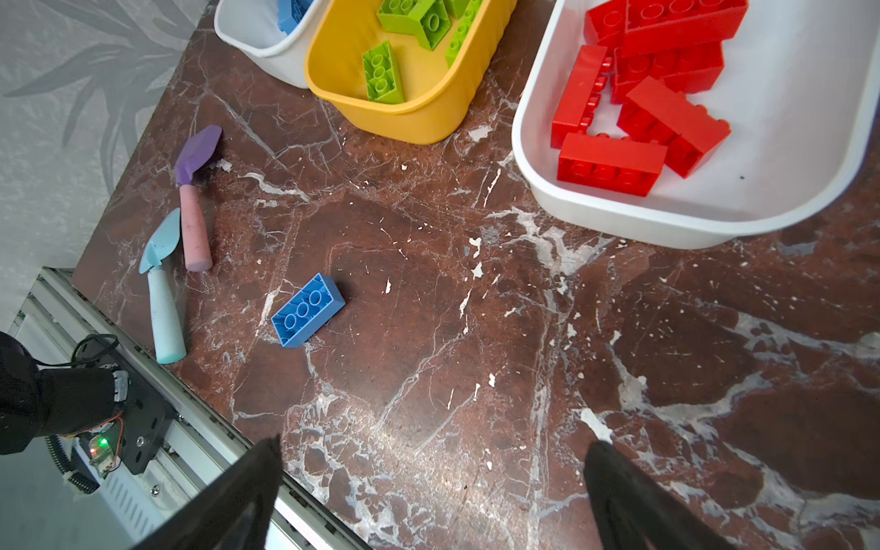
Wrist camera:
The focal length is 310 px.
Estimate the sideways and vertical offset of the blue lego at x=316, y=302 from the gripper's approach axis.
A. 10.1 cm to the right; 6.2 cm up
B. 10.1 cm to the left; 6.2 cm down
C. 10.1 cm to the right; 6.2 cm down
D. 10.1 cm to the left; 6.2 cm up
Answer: B
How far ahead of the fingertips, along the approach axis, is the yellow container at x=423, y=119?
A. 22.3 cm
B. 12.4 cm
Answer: A
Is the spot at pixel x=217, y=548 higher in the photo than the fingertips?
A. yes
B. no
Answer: B
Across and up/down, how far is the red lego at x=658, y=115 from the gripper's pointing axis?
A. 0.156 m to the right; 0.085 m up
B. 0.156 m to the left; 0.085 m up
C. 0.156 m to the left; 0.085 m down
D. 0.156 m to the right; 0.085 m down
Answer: A
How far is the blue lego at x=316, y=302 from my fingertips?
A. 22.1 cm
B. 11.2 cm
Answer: A
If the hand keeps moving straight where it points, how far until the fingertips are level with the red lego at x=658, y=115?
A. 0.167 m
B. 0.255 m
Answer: A
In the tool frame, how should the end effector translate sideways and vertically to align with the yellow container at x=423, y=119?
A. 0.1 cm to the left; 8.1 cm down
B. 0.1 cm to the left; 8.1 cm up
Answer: B
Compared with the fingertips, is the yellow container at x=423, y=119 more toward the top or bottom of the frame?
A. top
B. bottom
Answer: A
